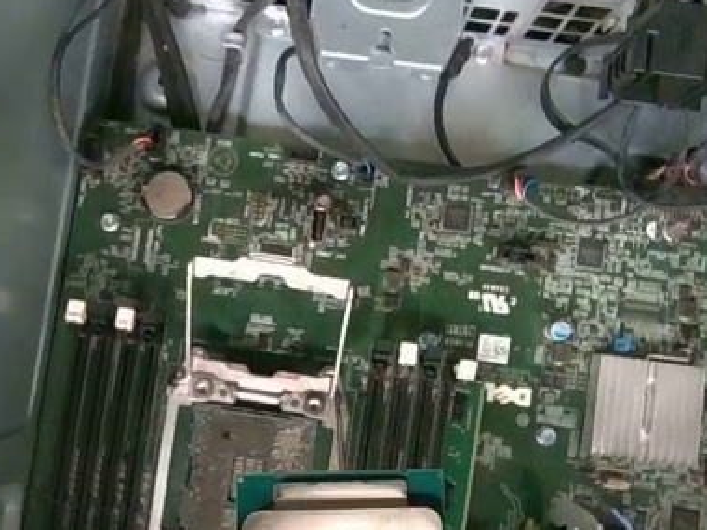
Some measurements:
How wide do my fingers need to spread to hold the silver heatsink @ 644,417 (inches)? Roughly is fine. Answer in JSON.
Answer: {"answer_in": 2}
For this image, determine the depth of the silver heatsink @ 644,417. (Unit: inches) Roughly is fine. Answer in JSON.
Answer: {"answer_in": 12}
